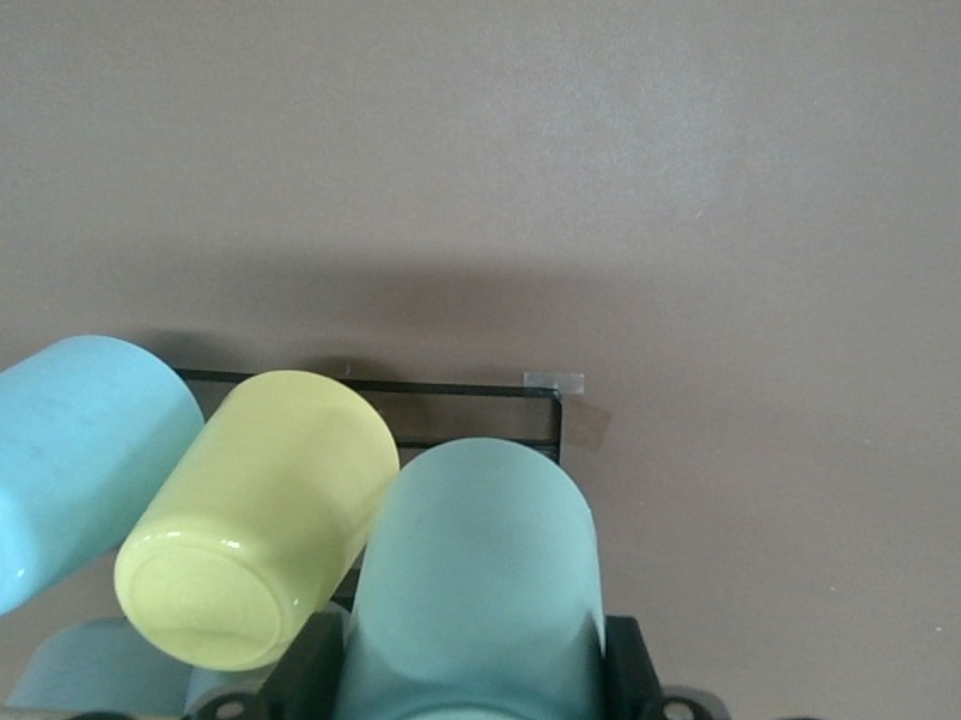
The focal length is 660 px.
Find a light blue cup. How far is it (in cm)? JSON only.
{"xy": [470, 710], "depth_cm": 11.7}
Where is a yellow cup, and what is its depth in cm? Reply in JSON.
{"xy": [253, 531], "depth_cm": 18.5}
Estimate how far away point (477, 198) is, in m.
0.307
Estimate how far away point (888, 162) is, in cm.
30.0
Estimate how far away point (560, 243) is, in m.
0.313
